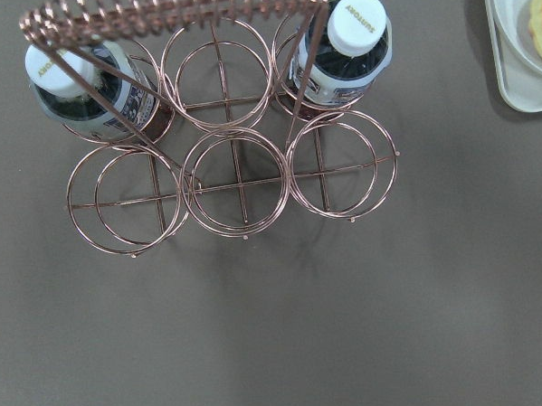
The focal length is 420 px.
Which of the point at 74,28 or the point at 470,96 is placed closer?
the point at 74,28

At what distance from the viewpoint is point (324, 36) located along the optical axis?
10.07 inches

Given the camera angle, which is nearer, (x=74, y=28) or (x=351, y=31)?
(x=74, y=28)

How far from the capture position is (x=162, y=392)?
44.3 centimetres

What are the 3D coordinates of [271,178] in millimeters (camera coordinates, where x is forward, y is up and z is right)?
(444, 26, 0)

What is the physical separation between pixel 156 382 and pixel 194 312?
0.08 meters

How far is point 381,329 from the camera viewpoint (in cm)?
45.2

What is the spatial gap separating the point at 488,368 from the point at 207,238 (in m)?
0.34

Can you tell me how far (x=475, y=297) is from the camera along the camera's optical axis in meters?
0.46

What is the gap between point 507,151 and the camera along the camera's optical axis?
1.495ft

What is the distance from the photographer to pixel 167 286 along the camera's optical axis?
17.43 inches

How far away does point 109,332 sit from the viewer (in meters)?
0.44

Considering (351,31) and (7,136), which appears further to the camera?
(7,136)

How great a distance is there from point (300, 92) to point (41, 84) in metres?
0.14

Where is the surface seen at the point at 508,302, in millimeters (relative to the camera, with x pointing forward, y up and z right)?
(457, -110, 261)

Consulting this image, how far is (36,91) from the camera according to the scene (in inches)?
10.30

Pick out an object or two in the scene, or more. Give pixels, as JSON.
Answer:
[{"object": "copper wire rack", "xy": [233, 185]}]

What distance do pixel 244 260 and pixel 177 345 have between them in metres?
0.11
